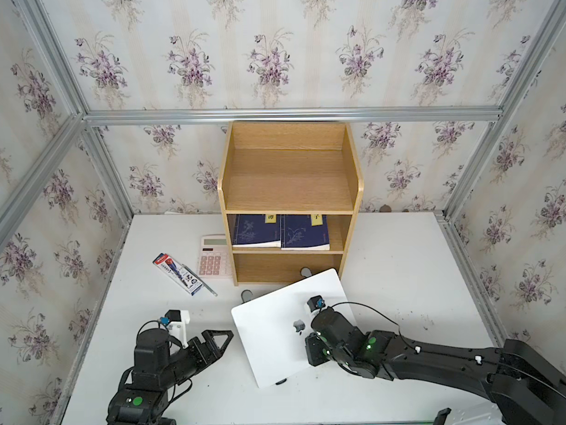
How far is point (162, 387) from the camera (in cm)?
61.2
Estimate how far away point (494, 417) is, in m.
0.51
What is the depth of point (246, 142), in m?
0.93
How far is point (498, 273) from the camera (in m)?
1.04
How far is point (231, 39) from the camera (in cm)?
84.4
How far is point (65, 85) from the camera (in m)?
0.87
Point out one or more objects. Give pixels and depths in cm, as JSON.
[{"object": "wooden shelf unit", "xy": [291, 192], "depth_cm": 83.5}, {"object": "aluminium frame profile", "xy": [83, 119], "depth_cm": 94.1}, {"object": "pink calculator", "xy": [214, 262], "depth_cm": 106.7}, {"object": "black laptop stand", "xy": [246, 295], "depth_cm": 87.0}]
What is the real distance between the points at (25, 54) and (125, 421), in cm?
81.2
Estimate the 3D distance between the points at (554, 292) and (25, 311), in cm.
127.5
